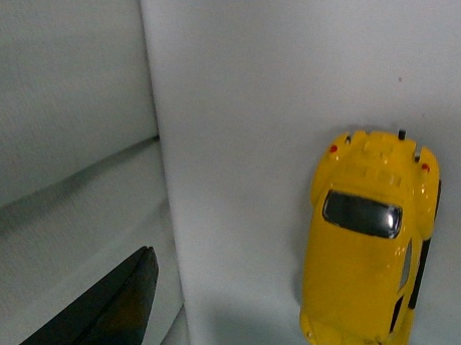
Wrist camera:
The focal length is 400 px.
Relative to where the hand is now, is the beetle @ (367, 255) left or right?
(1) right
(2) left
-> 1
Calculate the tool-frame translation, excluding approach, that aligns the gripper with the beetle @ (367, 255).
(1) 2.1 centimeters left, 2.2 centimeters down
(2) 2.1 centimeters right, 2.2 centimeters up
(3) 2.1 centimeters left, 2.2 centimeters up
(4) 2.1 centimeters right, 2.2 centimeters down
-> 4
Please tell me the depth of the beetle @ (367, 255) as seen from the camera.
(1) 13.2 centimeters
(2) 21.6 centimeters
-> 1
